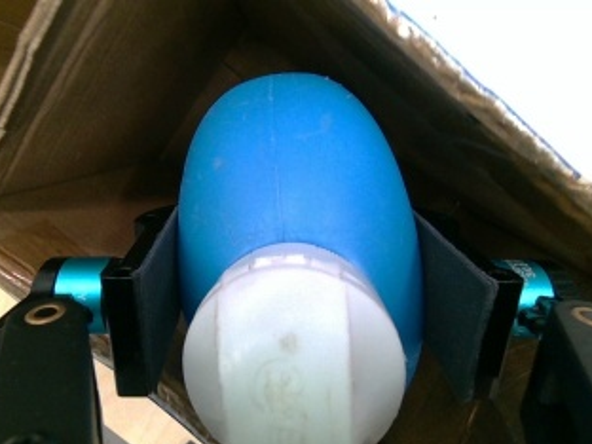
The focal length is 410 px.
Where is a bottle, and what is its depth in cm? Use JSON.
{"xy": [257, 370], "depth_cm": 5.9}
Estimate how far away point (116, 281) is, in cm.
7.4
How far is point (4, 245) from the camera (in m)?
0.102
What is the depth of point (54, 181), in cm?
13.9
